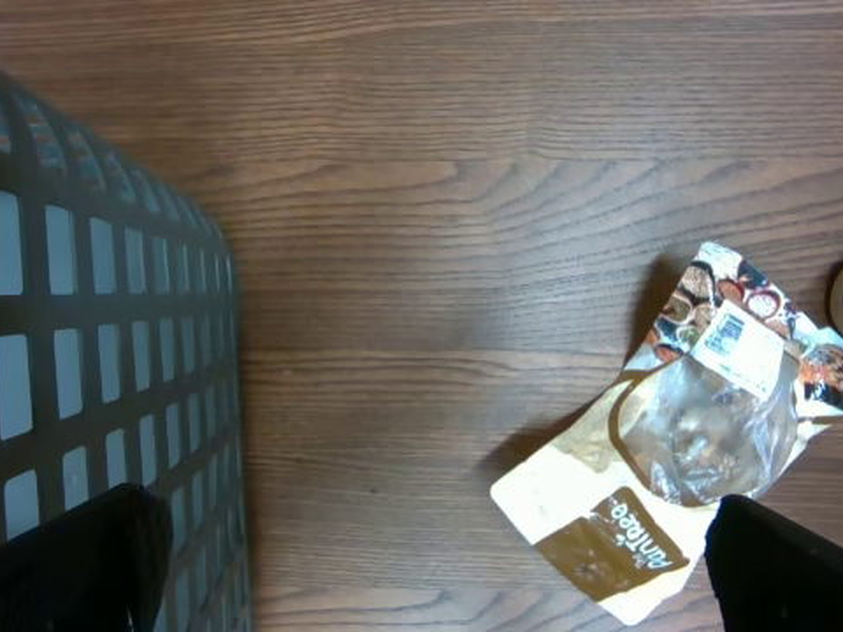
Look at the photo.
For the white label @ (740, 350), the width is 4.9 centimeters.
